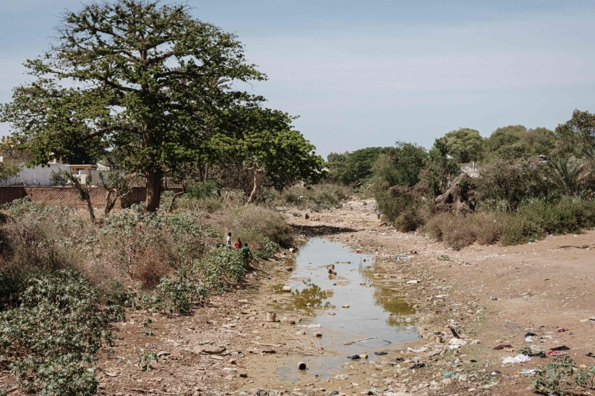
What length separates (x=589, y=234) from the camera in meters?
19.1

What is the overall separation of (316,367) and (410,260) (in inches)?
459

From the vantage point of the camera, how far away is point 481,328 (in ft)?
34.2

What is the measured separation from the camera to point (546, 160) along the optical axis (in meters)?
24.1

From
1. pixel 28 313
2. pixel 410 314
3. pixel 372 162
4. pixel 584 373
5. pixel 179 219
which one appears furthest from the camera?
pixel 372 162

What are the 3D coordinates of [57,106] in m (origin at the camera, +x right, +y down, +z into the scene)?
(-10.07, -3.85, 23.91)

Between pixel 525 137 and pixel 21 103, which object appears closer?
pixel 21 103

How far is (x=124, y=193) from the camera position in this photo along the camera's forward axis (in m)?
23.2

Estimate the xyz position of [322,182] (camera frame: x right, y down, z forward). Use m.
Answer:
(3.12, -1.90, 70.75)

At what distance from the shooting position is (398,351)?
32.5 ft

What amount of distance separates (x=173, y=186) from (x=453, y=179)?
2223 centimetres

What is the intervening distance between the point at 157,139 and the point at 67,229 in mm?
11029

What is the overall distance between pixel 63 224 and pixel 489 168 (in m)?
16.2

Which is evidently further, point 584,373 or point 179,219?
point 179,219

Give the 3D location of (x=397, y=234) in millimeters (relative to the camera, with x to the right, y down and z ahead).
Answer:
(4825, 1782, 27531)

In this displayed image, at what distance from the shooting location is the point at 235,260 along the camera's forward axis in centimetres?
1525

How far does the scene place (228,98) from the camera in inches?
1048

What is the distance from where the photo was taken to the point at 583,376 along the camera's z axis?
21.5ft

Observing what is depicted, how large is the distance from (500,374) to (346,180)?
236 feet

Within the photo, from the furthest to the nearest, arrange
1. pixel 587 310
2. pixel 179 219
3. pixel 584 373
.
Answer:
pixel 179 219 → pixel 587 310 → pixel 584 373

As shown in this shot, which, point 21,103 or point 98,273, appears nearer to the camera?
point 98,273

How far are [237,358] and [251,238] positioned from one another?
11355mm

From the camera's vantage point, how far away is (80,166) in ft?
182
